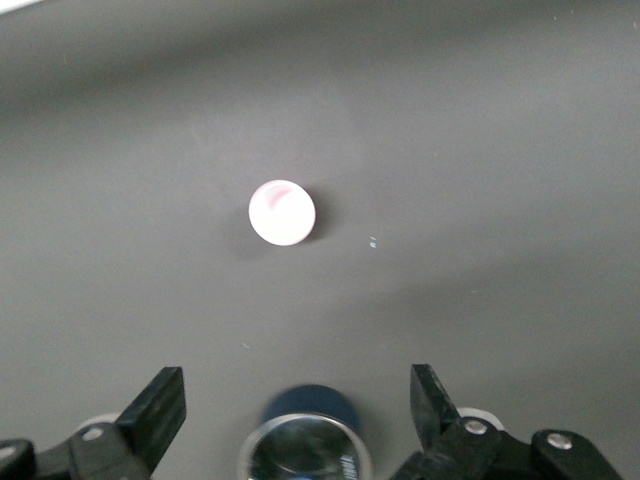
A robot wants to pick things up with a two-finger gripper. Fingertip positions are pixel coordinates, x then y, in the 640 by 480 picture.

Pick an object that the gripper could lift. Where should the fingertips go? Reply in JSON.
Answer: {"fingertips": [[296, 175], [296, 247]]}

